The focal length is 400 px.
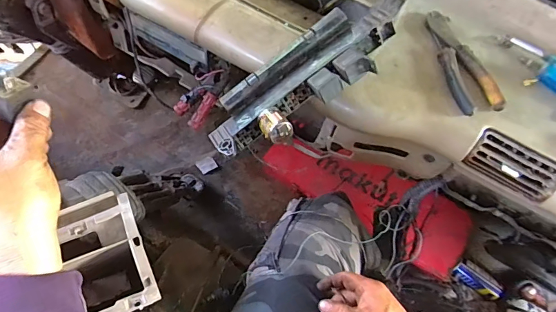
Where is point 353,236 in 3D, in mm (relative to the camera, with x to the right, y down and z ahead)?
(121, 132, 651)

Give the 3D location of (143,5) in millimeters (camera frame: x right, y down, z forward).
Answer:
(-200, -221, 591)

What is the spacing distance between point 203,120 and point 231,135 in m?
0.223

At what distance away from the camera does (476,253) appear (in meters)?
0.986

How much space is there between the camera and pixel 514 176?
52.9 cm

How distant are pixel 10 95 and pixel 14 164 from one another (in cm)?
6.0

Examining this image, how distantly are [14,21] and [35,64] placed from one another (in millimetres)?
579

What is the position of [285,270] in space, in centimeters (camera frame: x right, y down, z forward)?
(1.0, 16.9, 58.0)

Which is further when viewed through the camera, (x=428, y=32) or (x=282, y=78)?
(x=428, y=32)

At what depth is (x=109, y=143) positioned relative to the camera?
43.05 inches

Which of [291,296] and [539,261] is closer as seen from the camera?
[291,296]

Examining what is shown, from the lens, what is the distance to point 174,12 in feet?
1.880

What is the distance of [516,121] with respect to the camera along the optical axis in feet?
1.735

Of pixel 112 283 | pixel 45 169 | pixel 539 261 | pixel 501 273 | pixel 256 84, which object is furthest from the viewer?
pixel 501 273

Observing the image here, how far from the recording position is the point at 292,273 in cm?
57.8

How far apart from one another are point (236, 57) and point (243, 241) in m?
0.538

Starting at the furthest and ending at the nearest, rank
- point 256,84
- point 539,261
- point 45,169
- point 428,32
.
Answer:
point 539,261 → point 428,32 → point 256,84 → point 45,169

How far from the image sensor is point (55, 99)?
43.53 inches

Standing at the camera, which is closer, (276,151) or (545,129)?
(545,129)

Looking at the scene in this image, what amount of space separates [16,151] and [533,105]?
583 mm

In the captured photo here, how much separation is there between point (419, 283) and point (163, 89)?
83.9cm

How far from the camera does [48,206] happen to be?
12.03 inches

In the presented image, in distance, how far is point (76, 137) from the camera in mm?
1073
